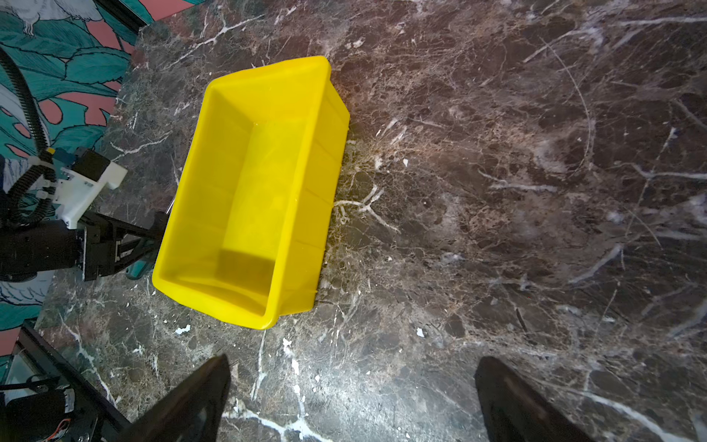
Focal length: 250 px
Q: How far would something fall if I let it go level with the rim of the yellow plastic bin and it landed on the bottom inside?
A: Approximately 0.07 m
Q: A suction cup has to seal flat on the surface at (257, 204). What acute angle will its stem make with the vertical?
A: Approximately 5°
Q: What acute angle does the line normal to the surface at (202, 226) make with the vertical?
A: Approximately 90°
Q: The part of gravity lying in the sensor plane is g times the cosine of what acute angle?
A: Approximately 62°
